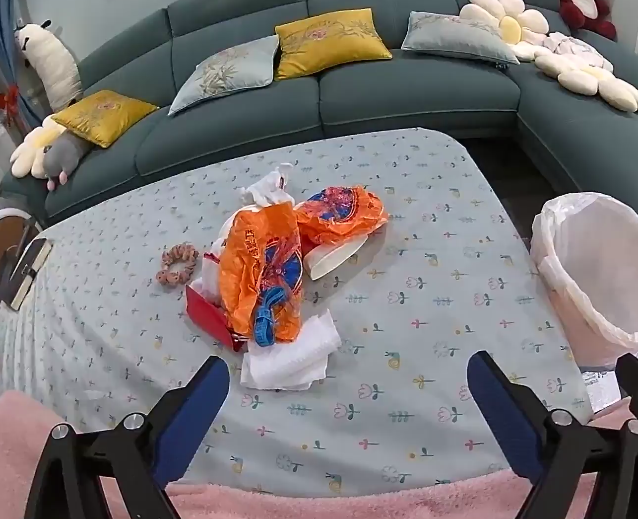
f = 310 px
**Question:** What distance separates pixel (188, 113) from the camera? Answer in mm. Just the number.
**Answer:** 969

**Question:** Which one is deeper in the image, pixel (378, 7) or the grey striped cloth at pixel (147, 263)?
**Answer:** Not in the image.

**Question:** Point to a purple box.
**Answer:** No purple box in this image.

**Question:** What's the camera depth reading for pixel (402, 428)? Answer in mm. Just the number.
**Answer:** 240

